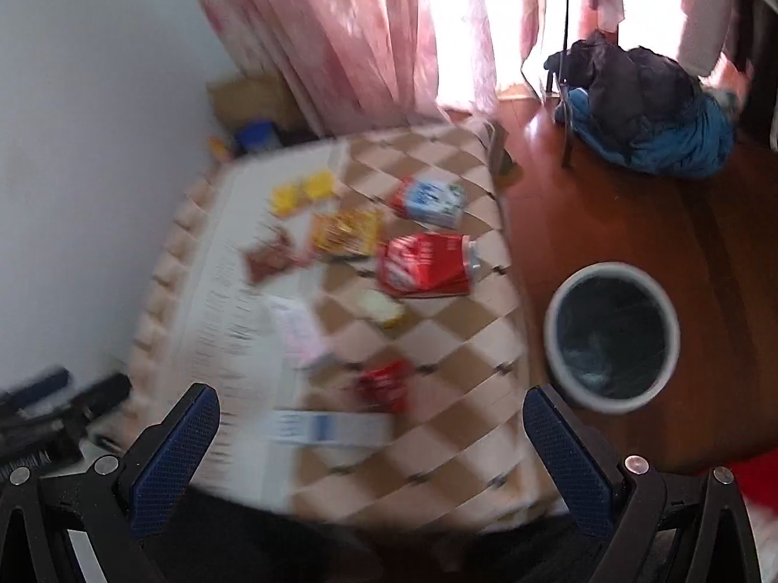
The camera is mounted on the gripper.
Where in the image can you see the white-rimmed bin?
<613, 337>

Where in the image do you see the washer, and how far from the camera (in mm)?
I can't tell, because I don't see any washer.

